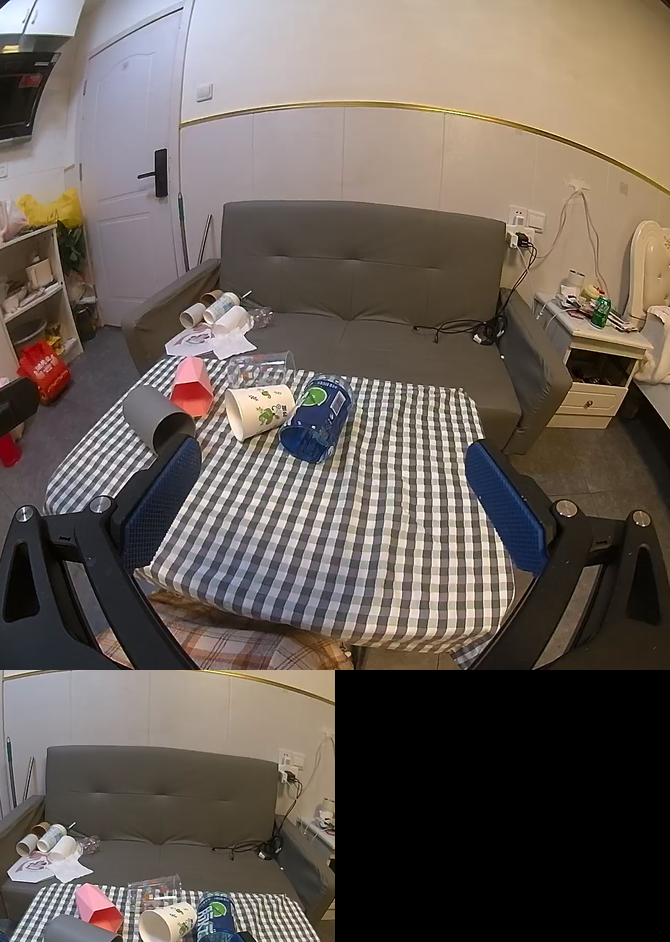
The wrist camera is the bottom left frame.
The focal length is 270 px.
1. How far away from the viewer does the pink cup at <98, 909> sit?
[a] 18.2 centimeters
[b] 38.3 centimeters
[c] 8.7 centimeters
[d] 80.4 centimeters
[b] 38.3 centimeters
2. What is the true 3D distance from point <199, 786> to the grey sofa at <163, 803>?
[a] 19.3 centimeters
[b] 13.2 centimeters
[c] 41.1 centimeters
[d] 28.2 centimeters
[a] 19.3 centimeters
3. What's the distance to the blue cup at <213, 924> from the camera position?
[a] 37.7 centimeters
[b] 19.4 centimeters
[a] 37.7 centimeters
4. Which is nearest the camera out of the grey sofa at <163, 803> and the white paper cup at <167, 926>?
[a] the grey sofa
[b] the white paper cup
[b] the white paper cup
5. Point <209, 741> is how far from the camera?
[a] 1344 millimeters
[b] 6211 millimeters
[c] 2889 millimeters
[a] 1344 millimeters
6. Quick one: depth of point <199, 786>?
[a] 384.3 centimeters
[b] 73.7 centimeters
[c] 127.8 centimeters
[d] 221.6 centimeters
[c] 127.8 centimeters
